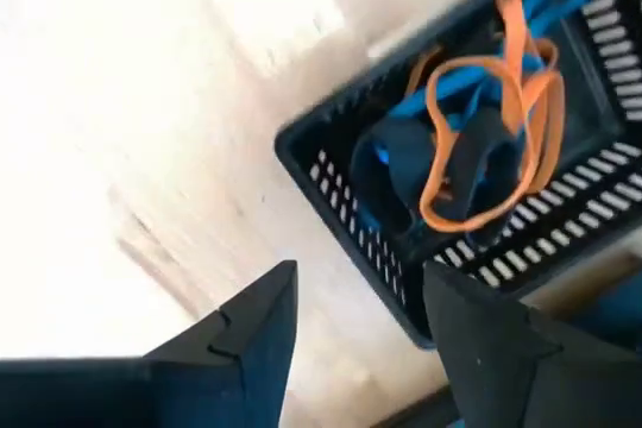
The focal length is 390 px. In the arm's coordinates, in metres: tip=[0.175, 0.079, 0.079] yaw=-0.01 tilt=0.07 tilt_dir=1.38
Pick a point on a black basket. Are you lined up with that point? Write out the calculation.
Black basket: pixel (356, 238)
Spot straight below the gripper: (355, 226)
Error right in the picture ≈ 0.000 m
Error up in the picture ≈ -0.005 m
Picture right, in the arm's axes = (cos(yaw), sin(yaw)) = (cos(-0.01), sin(-0.01)) = (1.000, -0.010)
Picture up, in the arm's axes = (-sin(yaw), cos(yaw)) = (0.010, 1.000)
Move = error right * picture right + error up * picture up = 0.000 * (1.000, -0.010) + (-0.005) * (0.010, 1.000) = (0.000, -0.005) m
New position = tip + move = (0.175, 0.079) + (0.000, -0.005) = (0.175, 0.074) m
Length of the move = sqrt(0.000^2 + (-0.005)^2) = 0.005 m
Lined up (within 0.02 m)? 0.005 < 0.02, so yes
